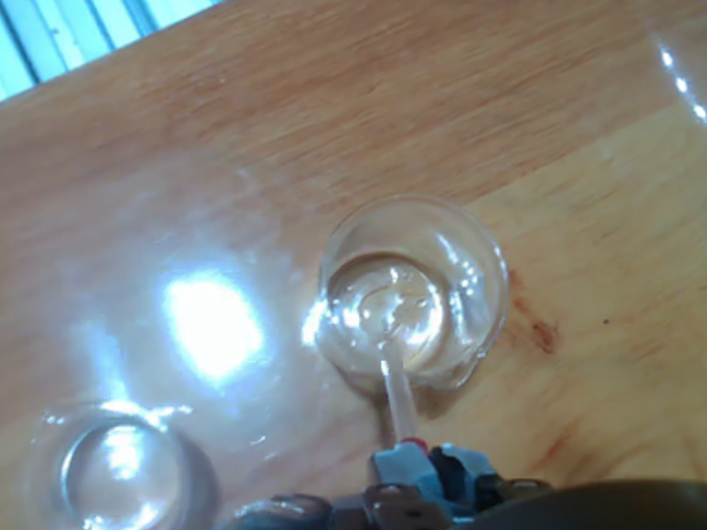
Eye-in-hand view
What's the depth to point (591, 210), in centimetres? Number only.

47.2

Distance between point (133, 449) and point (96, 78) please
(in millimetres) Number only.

204

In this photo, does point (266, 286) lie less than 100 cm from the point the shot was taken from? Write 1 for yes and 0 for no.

1

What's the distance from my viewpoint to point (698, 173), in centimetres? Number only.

48.2

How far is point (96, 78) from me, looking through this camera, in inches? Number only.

17.9

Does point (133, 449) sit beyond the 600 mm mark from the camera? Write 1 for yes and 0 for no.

0

